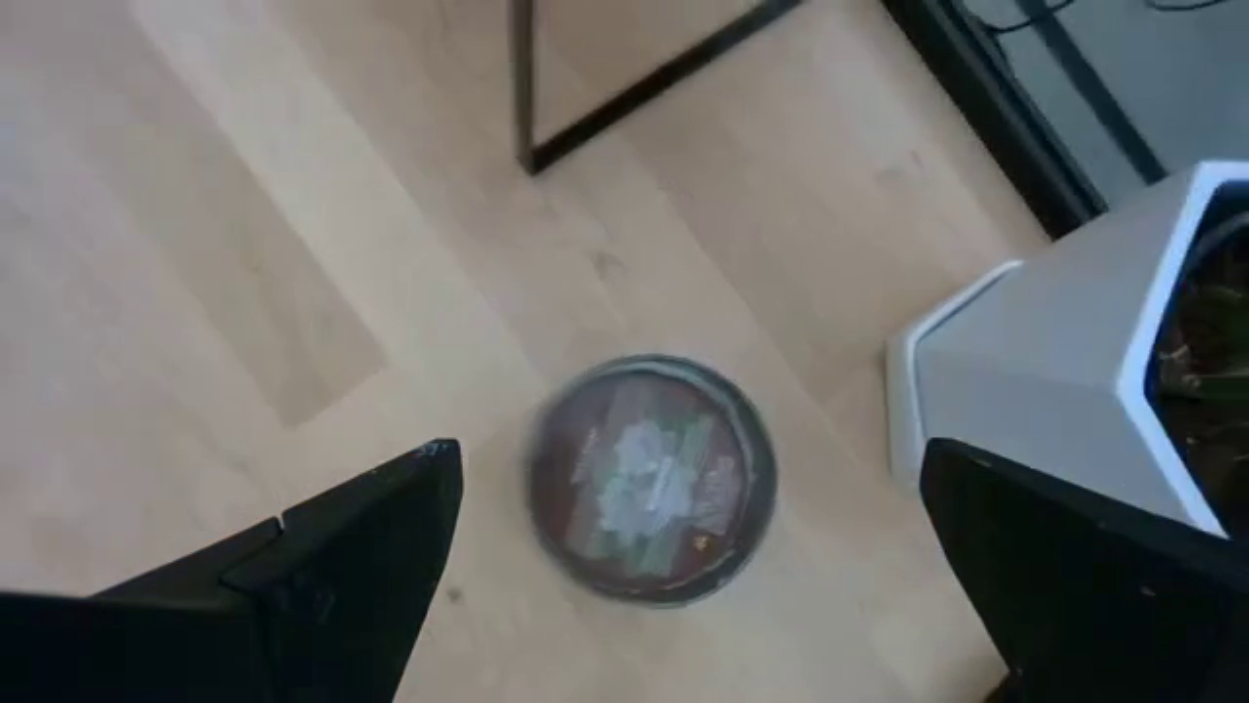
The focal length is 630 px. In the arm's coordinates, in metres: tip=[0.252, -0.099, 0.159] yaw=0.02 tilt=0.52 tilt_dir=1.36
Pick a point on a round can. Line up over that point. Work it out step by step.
Round can: at (654, 502)
Where the gripper would land: (627, 459)
Gap right in the image ≈ 0.010 m
Gap up in the image ≈ -0.013 m
Image right, in the arm's axes = (cos(yaw), sin(yaw)) = (cos(0.02), sin(0.02)) = (1.000, 0.020)
Image up, in the arm's axes = (-sin(yaw), cos(yaw)) = (-0.020, 1.000)
Move = gap right × image right + gap up × image up = 0.010 × (1.000, 0.020) + (-0.013) × (-0.020, 1.000) = (0.010, -0.013) m
Target = tip + move = (0.252, -0.099) + (0.010, -0.013) = (0.262, -0.112) m
Length of the move = √(0.010² + (-0.013)²) = 0.016 m
Lined up before the move (within 0.02 m)? 0.016 < 0.02, so yes
